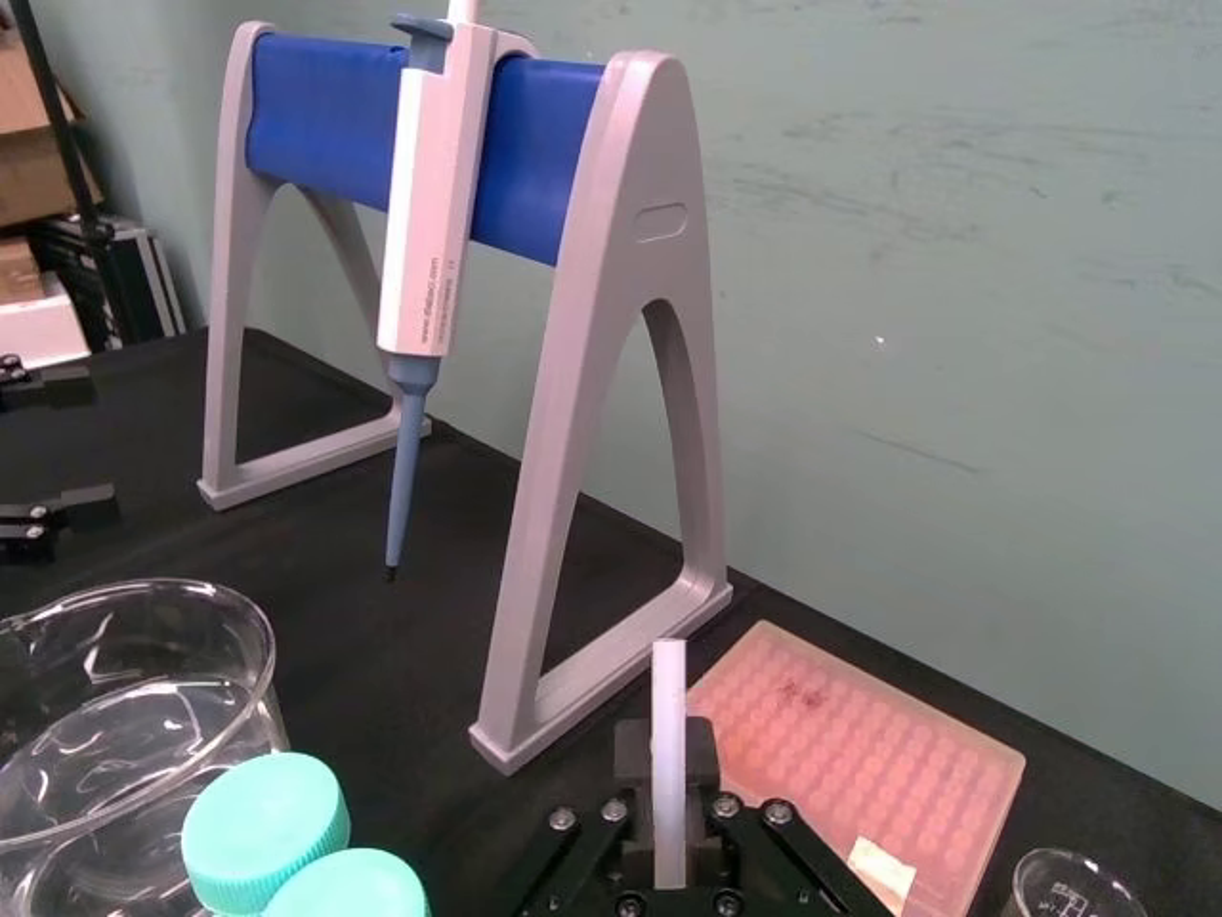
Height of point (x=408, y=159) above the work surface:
23.3 cm
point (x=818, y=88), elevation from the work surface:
24.1 cm
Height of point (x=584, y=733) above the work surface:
0.0 cm
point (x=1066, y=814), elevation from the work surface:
0.0 cm
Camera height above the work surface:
27.9 cm
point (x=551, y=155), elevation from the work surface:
23.7 cm
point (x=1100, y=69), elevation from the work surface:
26.6 cm
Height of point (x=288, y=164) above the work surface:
21.0 cm
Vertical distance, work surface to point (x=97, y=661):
9.5 cm
